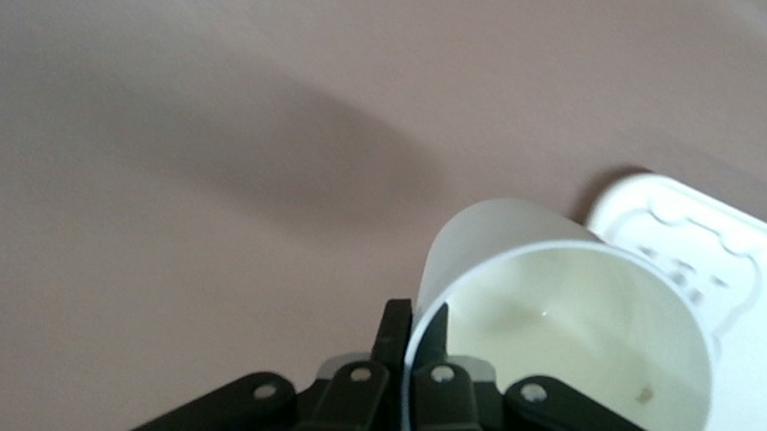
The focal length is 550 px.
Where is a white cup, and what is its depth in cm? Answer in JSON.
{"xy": [547, 301], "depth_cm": 21.6}
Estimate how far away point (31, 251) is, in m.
0.286
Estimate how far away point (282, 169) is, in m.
0.295
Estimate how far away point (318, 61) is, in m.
0.291
